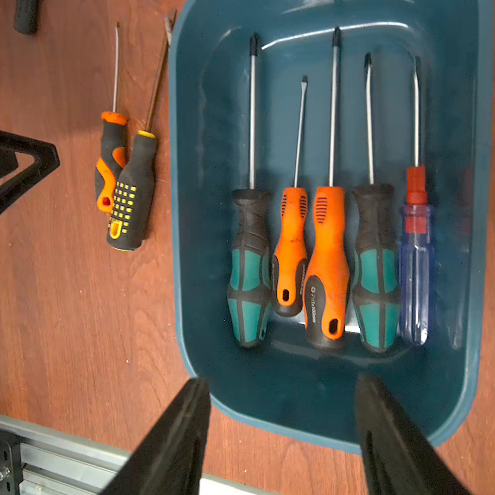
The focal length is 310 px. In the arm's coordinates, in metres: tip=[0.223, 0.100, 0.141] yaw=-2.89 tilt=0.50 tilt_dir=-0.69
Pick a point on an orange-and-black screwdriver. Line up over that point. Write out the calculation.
Orange-and-black screwdriver: pixel (325, 285)
Spot straight below the gripper: (342, 297)
Offset right in the image ≈ -0.011 m
Offset up in the image ≈ 0.007 m
Image right, in the arm's axes = (cos(yaw), sin(yaw)) = (cos(-2.89), sin(-2.89)) = (-0.969, -0.249)
Image up, in the arm's axes = (-sin(yaw), cos(yaw)) = (0.249, -0.969)
Move = offset right * image right + offset up * image up = -0.011 * (-0.969, -0.249) + 0.007 * (0.249, -0.969) = (0.012, -0.004) m
Target = tip + move = (0.223, 0.100) + (0.012, -0.004) = (0.235, 0.096) m
Length of the move = sqrt(0.012^2 + (-0.004)^2) = 0.013 m
Lined up to begin with (within 0.02 m)? 0.013 < 0.02, so yes
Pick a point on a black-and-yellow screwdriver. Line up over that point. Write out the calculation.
Black-and-yellow screwdriver: pixel (135, 185)
Spot straight below the gripper: (342, 297)
Offset right in the image ≈ -0.170 m
Offset up in the image ≈ 0.067 m
Image right, in the arm's axes = (cos(yaw), sin(yaw)) = (cos(-2.89), sin(-2.89)) = (-0.969, -0.249)
Image up, in the arm's axes = (-sin(yaw), cos(yaw)) = (0.249, -0.969)
Move = offset right * image right + offset up * image up = -0.170 * (-0.969, -0.249) + 0.067 * (0.249, -0.969) = (0.181, -0.023) m
Target = tip + move = (0.223, 0.100) + (0.181, -0.023) = (0.404, 0.077) m
Length of the move = sqrt(0.181^2 + (-0.023)^2) = 0.182 m
Lined up to begin with (within 0.02 m)? 0.182 >= 0.02, so no
